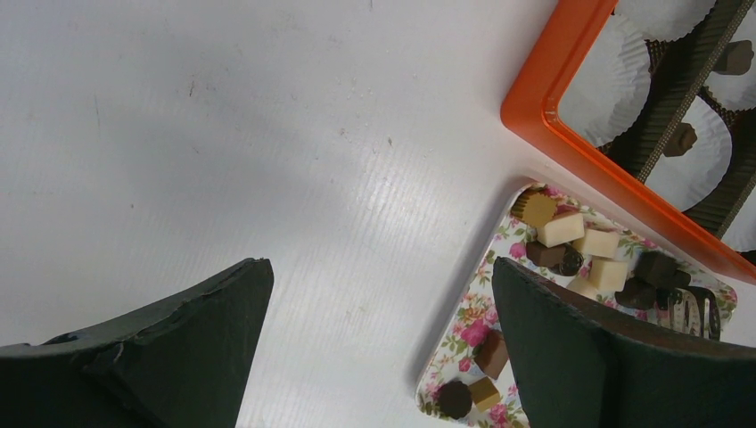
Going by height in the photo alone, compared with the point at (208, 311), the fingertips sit higher.
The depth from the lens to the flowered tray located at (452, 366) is 33.3 cm.
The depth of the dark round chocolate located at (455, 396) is 32.8 cm.
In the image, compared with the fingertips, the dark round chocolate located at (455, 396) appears lower.
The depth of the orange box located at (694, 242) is 31.9 cm.
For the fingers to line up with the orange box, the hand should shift 26.1 cm right.
